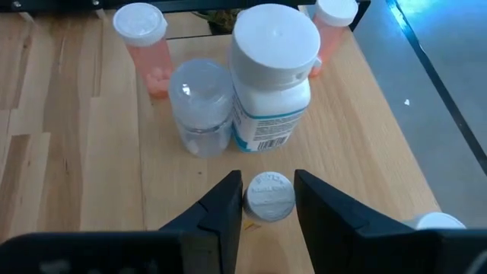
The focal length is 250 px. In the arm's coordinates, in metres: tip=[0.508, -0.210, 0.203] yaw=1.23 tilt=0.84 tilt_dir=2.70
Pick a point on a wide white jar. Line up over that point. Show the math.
Wide white jar: pixel (272, 76)
Going straight down, the gripper lands at: (271, 178)
Offset right in the picture ~ -0.003 m
Offset up in the picture ~ 0.037 m
Picture right, in the arm's axes = (cos(yaw), sin(yaw)) = (cos(1.23), sin(1.23)) = (0.334, 0.942)
Picture up, in the arm's axes = (-sin(yaw), cos(yaw)) = (-0.942, 0.334)
Move = offset right * picture right + offset up * picture up = -0.003 * (0.334, 0.942) + 0.037 * (-0.942, 0.334) = (-0.036, 0.010) m
New position = tip + move = (0.508, -0.210) + (-0.036, 0.010) = (0.472, -0.200) m
Distance to move = sqrt((-0.036)**2 + 0.010**2) = 0.037 m
Lined up to begin with (within 0.02 m)? 0.037 >= 0.02, so no
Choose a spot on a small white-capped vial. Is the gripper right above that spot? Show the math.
Small white-capped vial: pixel (268, 195)
Going straight down, the gripper lands at: (271, 178)
Offset right in the picture ~ -0.005 m
Offset up in the picture ~ -0.011 m
Picture right, in the arm's axes = (cos(yaw), sin(yaw)) = (cos(1.23), sin(1.23)) = (0.334, 0.942)
Picture up, in the arm's axes = (-sin(yaw), cos(yaw)) = (-0.942, 0.334)
Move = offset right * picture right + offset up * picture up = -0.005 * (0.334, 0.942) + (-0.011) * (-0.942, 0.334) = (0.009, -0.008) m
New position = tip + move = (0.508, -0.210) + (0.009, -0.008) = (0.517, -0.218) m
Distance to move = sqrt(0.009**2 + (-0.008)**2) = 0.012 m
Lined up (within 0.02 m)? 0.012 < 0.02, so yes
